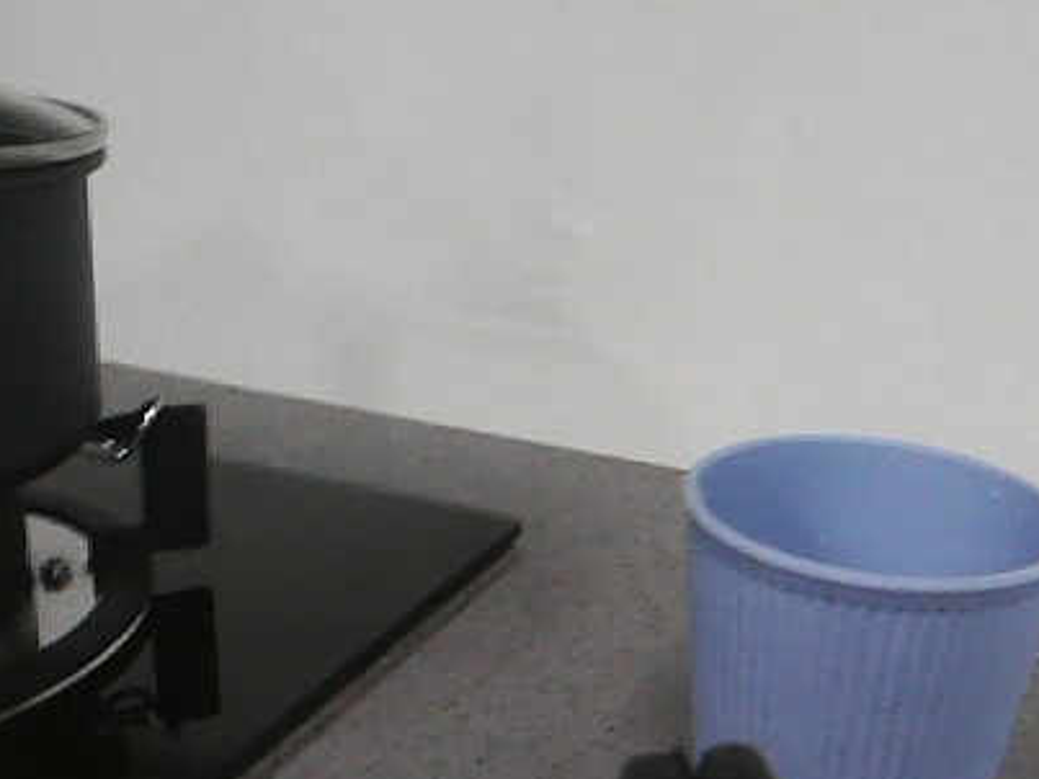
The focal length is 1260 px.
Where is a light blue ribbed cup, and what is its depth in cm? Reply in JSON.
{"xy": [877, 579], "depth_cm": 22.6}
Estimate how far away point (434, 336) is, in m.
0.591
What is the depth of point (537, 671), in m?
0.403
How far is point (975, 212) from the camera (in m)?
0.507
